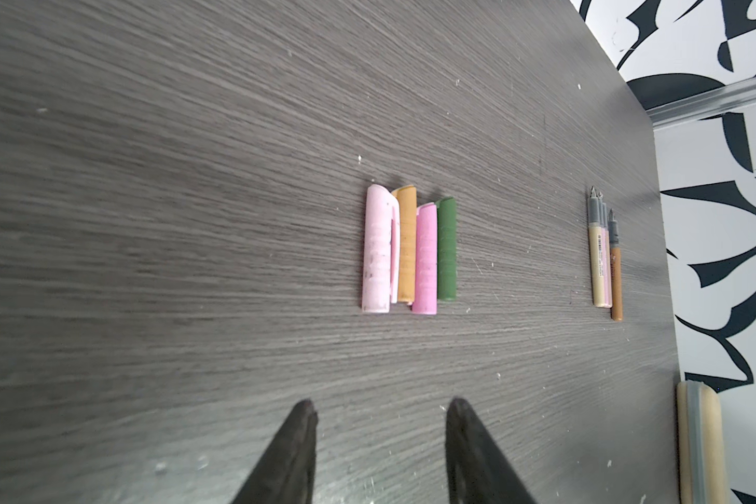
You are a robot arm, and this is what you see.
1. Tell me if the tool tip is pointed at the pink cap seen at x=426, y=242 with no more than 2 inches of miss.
yes
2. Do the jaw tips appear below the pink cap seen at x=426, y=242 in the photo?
yes
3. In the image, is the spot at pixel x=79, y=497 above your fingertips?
no
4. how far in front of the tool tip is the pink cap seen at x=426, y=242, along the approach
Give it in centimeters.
10.5 centimeters
